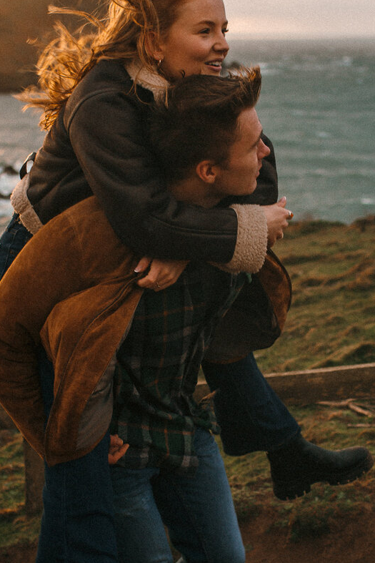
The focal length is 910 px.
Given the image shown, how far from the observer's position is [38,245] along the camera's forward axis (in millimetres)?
2696

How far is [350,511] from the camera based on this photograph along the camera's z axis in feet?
15.7

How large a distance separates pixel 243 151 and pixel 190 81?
0.83 feet

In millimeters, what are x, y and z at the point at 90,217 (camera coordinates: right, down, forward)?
(-287, -188, 2681)

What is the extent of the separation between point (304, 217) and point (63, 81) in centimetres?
1932

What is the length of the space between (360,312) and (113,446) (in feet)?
22.6

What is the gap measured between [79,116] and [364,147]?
185ft

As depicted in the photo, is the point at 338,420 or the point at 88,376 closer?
the point at 88,376

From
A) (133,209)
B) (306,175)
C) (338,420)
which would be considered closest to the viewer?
(133,209)

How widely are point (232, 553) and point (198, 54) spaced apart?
1.67m

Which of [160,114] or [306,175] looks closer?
[160,114]

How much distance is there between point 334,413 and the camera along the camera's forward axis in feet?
20.7

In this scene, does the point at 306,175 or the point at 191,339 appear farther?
the point at 306,175

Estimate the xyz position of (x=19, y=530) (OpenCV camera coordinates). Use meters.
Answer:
(-0.99, 1.47, 5.37)

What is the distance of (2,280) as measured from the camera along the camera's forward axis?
2.77 metres

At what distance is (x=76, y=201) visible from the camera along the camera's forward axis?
2793 mm

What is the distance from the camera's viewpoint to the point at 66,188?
2752mm

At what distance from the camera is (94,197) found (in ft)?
8.87

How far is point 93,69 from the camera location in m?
2.71

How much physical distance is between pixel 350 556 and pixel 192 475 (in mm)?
1862

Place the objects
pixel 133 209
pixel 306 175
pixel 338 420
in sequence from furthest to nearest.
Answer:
pixel 306 175 > pixel 338 420 > pixel 133 209

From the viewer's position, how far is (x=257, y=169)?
270cm

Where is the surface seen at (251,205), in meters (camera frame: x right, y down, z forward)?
(0.20, -0.23, 2.76)
